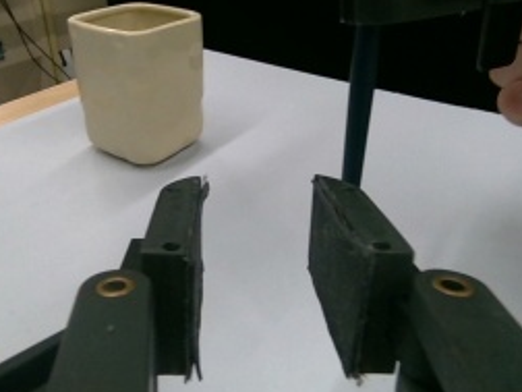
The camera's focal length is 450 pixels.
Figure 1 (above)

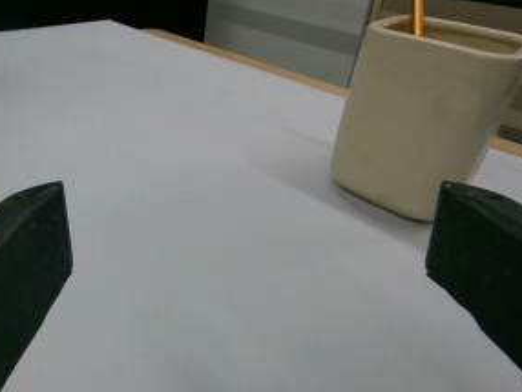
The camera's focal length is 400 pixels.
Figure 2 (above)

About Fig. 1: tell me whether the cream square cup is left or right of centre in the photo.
Left.

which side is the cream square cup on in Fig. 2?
Right.

